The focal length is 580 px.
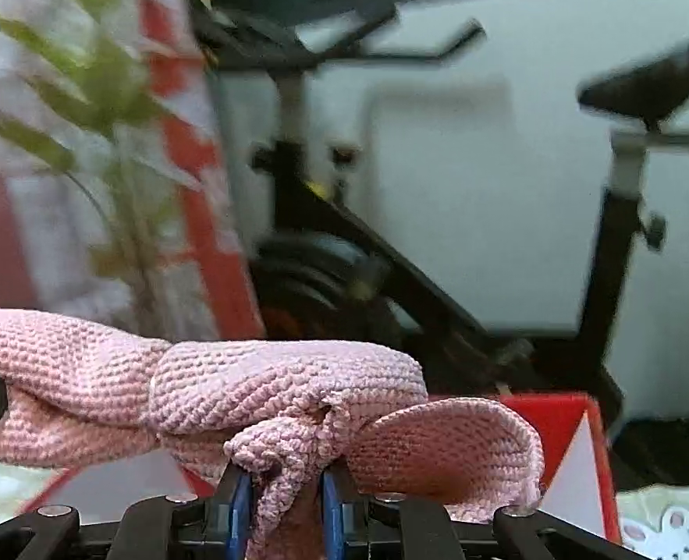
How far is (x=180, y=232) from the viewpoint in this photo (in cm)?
106.7

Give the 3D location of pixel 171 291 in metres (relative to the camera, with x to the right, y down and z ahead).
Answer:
(-0.323, 0.019, 1.053)

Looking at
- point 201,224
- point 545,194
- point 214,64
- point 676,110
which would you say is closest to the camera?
point 676,110

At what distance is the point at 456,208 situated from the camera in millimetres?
1398

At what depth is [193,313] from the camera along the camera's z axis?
1.102 metres

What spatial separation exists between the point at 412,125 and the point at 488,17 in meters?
0.332

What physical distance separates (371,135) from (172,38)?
1.907 ft

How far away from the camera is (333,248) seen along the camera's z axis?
122.3 centimetres

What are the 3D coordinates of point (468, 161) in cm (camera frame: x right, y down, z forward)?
(29.8, -28.6, 135.0)

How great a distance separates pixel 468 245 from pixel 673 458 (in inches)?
28.73

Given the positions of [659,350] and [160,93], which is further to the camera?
[659,350]

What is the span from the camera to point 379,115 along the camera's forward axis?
1416mm

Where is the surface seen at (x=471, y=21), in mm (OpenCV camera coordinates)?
(306, -610, 1251)

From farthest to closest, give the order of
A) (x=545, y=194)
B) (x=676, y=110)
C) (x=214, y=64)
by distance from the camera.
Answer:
(x=545, y=194) → (x=214, y=64) → (x=676, y=110)

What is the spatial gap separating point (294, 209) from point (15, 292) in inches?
25.12

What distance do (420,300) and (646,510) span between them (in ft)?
2.614

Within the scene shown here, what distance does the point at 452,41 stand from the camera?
4.018ft

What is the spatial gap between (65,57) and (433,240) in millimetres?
955

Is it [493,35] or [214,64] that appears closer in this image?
[214,64]

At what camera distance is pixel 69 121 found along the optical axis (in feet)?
2.776

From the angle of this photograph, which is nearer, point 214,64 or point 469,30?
point 214,64

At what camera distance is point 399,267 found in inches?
47.30

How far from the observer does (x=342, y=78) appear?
1.433 m
